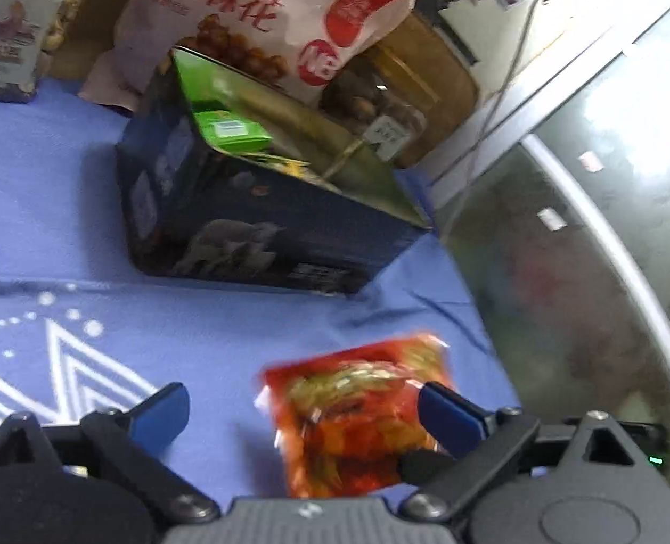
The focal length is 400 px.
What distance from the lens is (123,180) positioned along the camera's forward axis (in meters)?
0.218

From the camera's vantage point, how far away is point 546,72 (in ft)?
1.788

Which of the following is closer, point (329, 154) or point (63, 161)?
point (63, 161)

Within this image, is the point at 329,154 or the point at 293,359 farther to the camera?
the point at 329,154

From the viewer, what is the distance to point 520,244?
0.586m

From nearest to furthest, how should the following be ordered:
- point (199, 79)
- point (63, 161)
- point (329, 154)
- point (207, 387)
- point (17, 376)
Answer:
1. point (17, 376)
2. point (207, 387)
3. point (63, 161)
4. point (199, 79)
5. point (329, 154)

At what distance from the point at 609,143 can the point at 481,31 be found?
10.42 inches

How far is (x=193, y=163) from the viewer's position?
16.2 centimetres

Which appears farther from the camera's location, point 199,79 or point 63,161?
point 199,79

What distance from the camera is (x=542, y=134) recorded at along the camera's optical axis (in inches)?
22.27

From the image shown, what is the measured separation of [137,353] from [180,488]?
4.48 inches

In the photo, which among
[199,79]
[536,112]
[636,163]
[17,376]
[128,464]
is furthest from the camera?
[536,112]

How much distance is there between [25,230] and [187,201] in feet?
0.281

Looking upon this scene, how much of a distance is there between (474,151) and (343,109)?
331 millimetres

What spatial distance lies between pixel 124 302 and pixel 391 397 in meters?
0.128

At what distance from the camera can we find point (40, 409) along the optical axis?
0.112 metres

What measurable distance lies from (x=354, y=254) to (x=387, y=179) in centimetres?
9.9

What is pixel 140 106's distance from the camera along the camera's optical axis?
0.221 meters

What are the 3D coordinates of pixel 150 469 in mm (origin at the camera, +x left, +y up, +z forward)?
(37, -40, 66)

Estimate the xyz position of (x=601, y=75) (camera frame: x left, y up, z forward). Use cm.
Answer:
(-45.4, 33.8, 49.8)

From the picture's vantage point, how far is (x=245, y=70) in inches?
11.25

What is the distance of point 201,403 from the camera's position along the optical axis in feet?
0.552

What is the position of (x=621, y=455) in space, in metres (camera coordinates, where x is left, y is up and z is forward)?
(-0.068, -0.041, 0.067)
